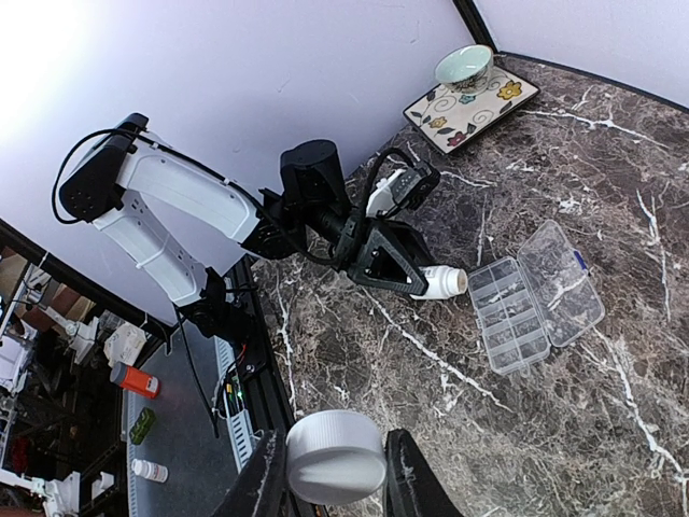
camera range to the round white cap at [336, 458]	3.3 inches
line length the round white cap at [336, 458] to the spot at [355, 159]	28.9 inches
dist the spot at [587, 319] to the spot at [585, 416]	3.9 inches
farther from camera (the spot at [142, 61] vs the spot at [587, 319])	the spot at [142, 61]
the spot at [229, 299] depth (from camera)	28.8 inches
less depth (the spot at [580, 220] vs the spot at [585, 416])	the spot at [585, 416]
